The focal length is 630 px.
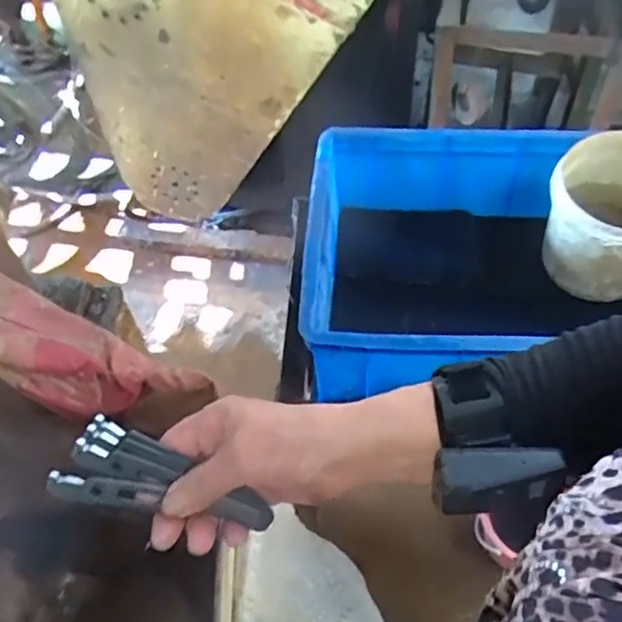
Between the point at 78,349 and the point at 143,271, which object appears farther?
the point at 143,271

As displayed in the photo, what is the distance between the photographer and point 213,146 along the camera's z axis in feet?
4.499

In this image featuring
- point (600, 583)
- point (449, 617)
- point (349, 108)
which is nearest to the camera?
point (600, 583)

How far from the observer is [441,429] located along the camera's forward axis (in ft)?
1.135

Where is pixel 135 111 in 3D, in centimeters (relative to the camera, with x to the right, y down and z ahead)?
(-36.2, -41.2, 135.4)

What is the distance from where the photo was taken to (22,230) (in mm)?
1784

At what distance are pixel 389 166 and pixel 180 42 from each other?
56.1 centimetres

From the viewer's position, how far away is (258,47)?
1178mm

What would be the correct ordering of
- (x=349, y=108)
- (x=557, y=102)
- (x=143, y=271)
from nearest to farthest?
(x=349, y=108) < (x=143, y=271) < (x=557, y=102)

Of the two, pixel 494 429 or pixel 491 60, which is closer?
pixel 494 429

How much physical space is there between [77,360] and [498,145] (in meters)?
0.573

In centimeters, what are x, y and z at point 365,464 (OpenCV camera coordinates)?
(3.1, 8.7, 35.5)

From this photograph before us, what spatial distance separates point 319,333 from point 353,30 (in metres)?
0.711

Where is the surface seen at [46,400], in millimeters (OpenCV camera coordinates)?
(-201, 68, 490)

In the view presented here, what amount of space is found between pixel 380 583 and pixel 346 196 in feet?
2.418

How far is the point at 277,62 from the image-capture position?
3.907ft

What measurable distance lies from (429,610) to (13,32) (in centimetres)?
176.5

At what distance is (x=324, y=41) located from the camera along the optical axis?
112.7 cm

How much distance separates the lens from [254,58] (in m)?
1.196

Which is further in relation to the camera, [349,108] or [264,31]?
[349,108]

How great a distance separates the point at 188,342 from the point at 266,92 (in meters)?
0.605

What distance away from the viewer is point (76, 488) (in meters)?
0.367

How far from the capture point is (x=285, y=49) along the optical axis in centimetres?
116.7
